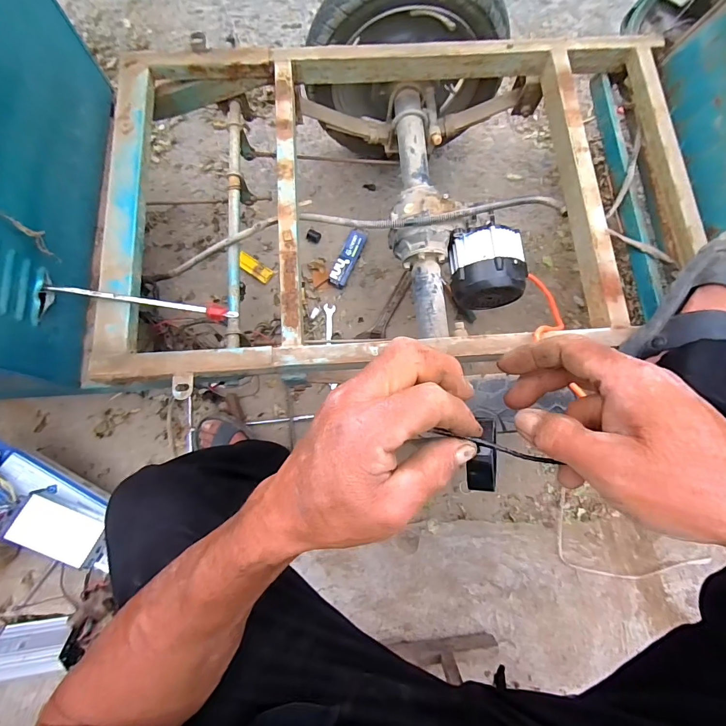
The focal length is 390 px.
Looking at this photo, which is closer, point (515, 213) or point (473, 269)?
point (473, 269)

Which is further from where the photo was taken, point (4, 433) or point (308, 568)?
point (4, 433)

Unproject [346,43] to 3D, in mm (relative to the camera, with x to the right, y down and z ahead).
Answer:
(-31, -599, 724)

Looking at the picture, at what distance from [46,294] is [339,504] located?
60.4 cm

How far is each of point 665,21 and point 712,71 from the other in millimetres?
209

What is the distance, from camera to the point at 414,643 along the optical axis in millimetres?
722

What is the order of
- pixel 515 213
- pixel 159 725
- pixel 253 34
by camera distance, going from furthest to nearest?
pixel 253 34
pixel 515 213
pixel 159 725

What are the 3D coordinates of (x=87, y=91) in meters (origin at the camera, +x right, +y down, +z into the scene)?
(-0.479, -0.472, 0.673)

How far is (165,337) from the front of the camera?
912 mm

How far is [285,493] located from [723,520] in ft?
0.684

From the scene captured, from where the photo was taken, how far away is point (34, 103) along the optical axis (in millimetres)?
566

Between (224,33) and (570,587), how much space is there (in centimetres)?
167.4

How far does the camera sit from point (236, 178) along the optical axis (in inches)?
28.94

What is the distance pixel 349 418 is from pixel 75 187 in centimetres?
75.5

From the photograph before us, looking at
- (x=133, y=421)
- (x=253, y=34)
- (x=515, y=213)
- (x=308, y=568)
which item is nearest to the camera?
(x=308, y=568)

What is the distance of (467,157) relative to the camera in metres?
1.056

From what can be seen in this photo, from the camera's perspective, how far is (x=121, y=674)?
9.66 inches

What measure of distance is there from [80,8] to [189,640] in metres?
1.655

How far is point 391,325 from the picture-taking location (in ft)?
3.096

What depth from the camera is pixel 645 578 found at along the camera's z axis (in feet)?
2.576

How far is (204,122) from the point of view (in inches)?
41.83

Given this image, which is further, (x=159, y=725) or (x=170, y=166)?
(x=170, y=166)

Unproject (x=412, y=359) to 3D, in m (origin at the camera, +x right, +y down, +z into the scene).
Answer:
(0.028, -0.002, 0.219)
